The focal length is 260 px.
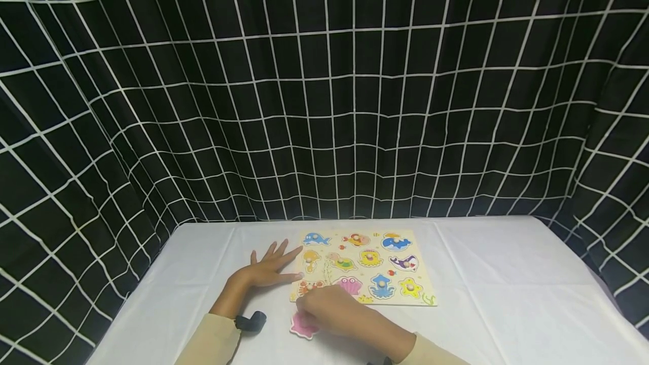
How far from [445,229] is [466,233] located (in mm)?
46

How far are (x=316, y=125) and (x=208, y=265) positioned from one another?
45.4 cm

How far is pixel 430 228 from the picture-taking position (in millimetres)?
692

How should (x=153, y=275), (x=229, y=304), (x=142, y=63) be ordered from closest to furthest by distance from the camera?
(x=229, y=304) → (x=142, y=63) → (x=153, y=275)

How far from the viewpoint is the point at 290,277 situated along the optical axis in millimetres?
590

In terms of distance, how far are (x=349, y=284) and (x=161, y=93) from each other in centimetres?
60.8

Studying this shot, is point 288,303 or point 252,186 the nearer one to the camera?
point 288,303

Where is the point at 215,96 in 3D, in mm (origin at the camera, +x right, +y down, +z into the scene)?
(-200, -206, 560)

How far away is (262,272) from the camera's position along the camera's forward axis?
0.557 meters

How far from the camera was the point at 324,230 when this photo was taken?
2.344 ft

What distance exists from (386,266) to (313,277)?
0.550 feet

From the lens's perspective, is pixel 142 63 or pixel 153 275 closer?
pixel 142 63

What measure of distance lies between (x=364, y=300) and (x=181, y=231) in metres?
0.543

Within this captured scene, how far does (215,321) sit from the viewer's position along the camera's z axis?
1.467 feet

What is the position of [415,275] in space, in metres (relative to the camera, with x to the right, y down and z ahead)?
(0.228, 0.219, 0.573)

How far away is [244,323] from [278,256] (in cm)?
18.2

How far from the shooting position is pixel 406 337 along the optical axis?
15.04 inches

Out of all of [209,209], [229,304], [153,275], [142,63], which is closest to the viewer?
[229,304]

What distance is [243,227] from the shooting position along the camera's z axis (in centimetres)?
76.5

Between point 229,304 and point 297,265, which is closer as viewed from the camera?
point 229,304

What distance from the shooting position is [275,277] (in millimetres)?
572

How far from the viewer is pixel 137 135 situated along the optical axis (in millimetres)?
628

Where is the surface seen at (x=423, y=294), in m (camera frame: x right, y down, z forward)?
(0.230, 0.249, 0.535)
